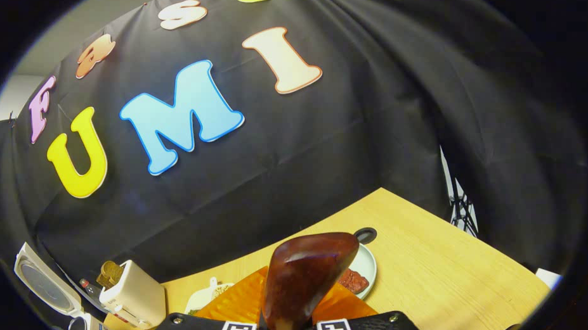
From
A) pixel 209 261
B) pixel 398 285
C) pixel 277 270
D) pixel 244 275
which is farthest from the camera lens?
pixel 209 261

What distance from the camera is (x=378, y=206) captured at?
45.9cm

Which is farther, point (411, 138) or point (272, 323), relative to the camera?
point (411, 138)

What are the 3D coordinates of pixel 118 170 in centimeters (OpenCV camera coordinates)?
(-56.3, 0.1, 47.7)

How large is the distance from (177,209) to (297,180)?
0.384 meters

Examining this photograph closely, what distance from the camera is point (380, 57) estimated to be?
56.4cm

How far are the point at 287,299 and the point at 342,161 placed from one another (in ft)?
1.910

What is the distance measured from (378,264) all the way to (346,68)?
62.8 centimetres

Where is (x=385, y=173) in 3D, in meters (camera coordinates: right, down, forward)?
(0.304, 0.026, 0.632)

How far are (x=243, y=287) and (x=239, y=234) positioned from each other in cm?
53.9

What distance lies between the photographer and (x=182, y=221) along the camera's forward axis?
1.799 ft

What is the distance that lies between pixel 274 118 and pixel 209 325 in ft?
1.891

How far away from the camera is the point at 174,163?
535mm

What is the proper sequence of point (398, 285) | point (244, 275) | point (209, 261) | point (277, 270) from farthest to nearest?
point (209, 261) → point (244, 275) → point (398, 285) → point (277, 270)

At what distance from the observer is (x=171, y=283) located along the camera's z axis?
0.449m

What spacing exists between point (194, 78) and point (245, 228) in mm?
558

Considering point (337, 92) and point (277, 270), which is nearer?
point (277, 270)

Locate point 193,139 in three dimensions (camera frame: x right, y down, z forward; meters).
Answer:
(-0.293, -0.090, 0.544)

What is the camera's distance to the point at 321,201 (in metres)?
0.622

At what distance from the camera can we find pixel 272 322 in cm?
6.1

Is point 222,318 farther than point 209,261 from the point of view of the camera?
No

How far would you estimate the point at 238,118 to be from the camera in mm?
566

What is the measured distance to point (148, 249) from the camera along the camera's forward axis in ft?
1.677
